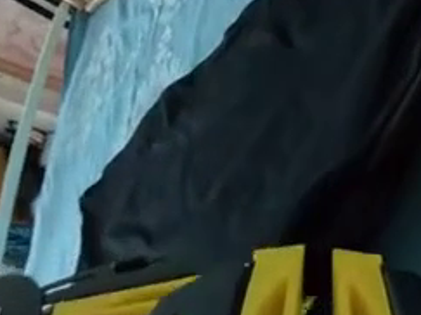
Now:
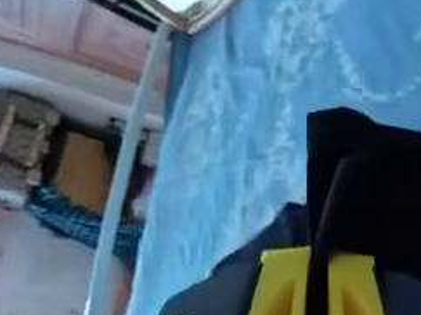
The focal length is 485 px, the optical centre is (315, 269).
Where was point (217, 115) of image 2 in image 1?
[109, 64]
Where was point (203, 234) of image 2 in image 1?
[95, 162]
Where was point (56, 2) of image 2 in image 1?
out of view
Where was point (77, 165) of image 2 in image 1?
out of view
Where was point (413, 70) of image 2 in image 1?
out of view
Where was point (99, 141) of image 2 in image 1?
out of view
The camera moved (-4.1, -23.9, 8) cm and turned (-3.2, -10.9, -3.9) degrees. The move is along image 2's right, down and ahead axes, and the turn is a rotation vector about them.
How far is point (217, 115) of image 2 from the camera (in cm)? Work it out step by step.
Match in image 1: (109, 64)
Lens distortion: too large to triangulate
Depth by eye ≈ 99.9 cm
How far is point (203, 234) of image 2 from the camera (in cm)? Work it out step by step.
Match in image 1: (95, 162)
Lens distortion: too large to triangulate
Depth by eye ≈ 91.8 cm
